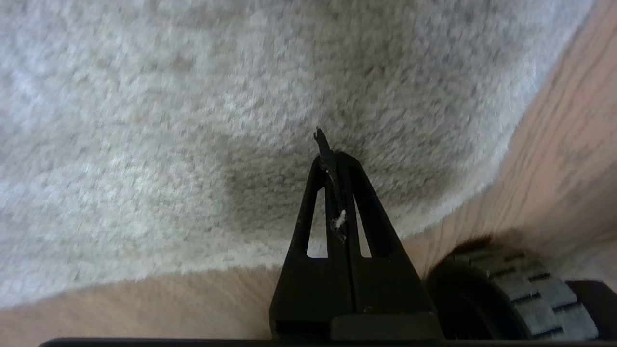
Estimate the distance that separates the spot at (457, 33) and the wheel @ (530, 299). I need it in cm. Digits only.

20.5

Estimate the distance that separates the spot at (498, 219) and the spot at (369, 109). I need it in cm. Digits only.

21.3

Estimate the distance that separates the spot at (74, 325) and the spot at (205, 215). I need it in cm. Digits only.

12.1

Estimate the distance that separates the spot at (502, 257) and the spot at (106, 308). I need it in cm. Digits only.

29.7

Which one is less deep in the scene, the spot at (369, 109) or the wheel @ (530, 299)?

spot at (369, 109)

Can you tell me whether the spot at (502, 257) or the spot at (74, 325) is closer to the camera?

spot at (74, 325)

